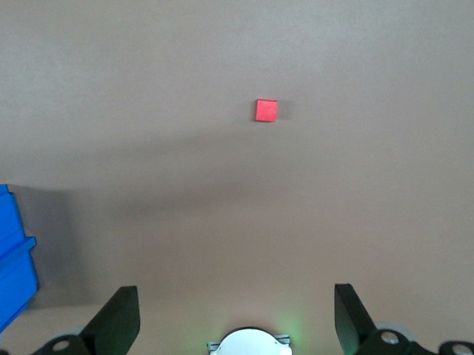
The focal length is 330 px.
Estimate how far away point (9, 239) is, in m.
0.622
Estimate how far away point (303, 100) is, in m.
0.602
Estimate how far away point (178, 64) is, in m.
0.584
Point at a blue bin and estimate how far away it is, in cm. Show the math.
Location: (10, 284)
Opposite edges: (10, 193), (10, 323)
Span in the image = 323 - 193 = 130 px
Actual span ≈ 24.2 cm
Depth = focal length · actual span / span in the image = 330 · 24.2 / 130 = 61.4 cm
